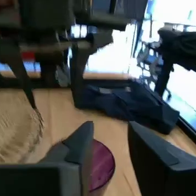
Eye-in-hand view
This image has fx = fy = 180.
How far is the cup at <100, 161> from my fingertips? About 13.0 cm
